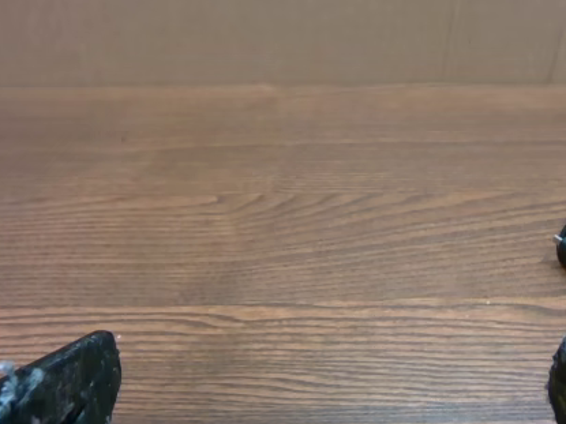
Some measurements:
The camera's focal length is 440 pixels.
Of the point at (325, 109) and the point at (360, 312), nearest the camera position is the point at (360, 312).
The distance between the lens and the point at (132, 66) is 0.597 meters.
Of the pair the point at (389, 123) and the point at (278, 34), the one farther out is the point at (278, 34).
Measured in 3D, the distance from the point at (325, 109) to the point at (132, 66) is 0.263 meters.
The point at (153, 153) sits 0.459 meters from the camera.
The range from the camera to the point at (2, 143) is 0.497 meters.
